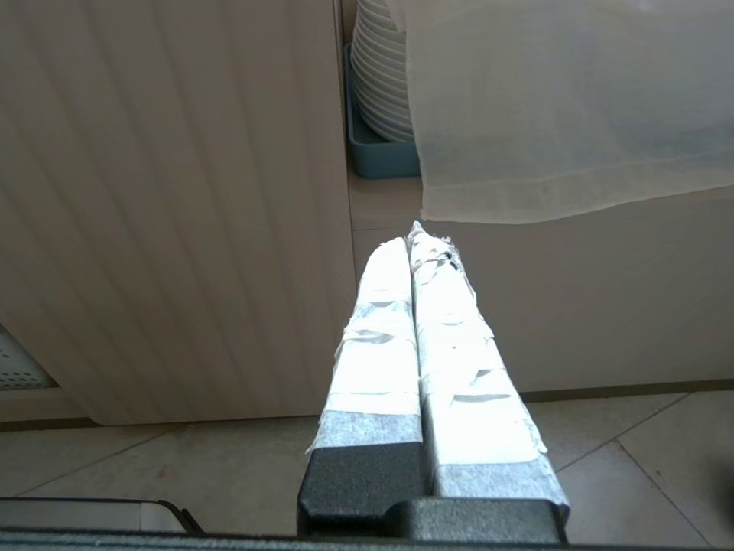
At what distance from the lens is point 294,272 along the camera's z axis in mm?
518

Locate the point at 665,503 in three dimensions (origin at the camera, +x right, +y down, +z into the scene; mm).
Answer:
(420, 320, 676)

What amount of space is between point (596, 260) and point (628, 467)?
1.188 ft

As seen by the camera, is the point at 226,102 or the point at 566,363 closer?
the point at 226,102

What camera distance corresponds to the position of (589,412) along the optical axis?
0.77 m

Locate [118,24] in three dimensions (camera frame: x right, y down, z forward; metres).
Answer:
(-0.169, -0.171, 0.331)

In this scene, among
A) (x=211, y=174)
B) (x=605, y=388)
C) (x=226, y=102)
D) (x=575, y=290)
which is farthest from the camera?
(x=605, y=388)

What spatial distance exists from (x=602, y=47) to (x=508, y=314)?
31.1 centimetres

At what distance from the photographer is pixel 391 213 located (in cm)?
49.6

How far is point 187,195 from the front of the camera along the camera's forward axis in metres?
0.44

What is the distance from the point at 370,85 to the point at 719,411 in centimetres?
74.0

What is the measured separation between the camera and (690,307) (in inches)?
24.39

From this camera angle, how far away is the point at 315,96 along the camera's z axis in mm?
377

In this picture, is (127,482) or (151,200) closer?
(151,200)

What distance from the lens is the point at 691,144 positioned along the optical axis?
500mm

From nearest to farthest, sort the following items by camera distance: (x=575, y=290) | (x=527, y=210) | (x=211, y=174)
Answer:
(x=211, y=174), (x=527, y=210), (x=575, y=290)

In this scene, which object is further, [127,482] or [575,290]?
[127,482]

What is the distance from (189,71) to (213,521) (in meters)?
0.61

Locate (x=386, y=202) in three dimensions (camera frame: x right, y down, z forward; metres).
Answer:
(0.021, -0.075, 0.505)

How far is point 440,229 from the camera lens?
1.646ft

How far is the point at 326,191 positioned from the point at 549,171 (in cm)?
21.8

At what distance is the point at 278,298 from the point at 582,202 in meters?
0.33

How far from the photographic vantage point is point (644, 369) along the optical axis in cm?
72.0
